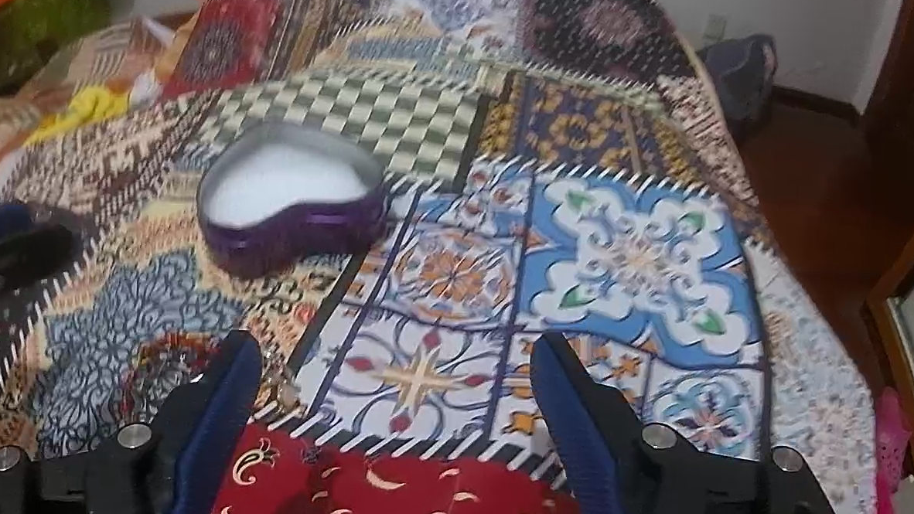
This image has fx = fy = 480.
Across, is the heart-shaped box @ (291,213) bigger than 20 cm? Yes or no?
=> No.
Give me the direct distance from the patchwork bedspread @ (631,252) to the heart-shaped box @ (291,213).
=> About 18.3 cm.
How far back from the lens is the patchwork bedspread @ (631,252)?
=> About 24.0 cm.
